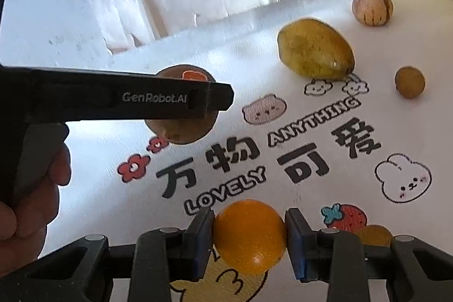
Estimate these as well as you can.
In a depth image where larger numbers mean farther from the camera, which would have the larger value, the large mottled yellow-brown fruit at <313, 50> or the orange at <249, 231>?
The large mottled yellow-brown fruit
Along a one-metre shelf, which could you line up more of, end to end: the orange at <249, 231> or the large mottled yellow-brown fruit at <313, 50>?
The orange
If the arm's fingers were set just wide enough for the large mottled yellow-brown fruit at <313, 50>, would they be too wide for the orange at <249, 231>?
Yes
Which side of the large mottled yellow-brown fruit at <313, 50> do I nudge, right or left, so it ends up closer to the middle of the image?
Right
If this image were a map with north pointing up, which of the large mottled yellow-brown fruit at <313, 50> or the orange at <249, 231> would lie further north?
The large mottled yellow-brown fruit
